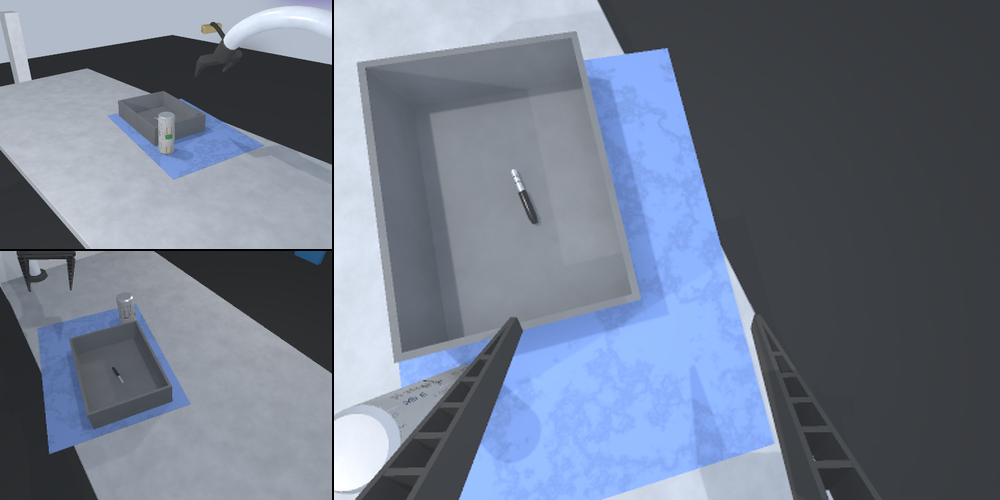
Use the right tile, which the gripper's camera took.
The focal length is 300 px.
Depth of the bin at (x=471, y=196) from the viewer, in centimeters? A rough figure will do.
Approximately 35 centimeters.
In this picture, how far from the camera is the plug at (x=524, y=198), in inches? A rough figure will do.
Approximately 14 inches.
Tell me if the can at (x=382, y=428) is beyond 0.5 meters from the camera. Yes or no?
No.
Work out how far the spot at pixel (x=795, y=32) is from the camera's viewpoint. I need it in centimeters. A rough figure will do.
Approximately 133 centimeters.
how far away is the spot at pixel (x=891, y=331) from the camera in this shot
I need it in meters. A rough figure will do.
Approximately 1.15 meters.
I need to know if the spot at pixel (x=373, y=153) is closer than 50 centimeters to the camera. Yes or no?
Yes.
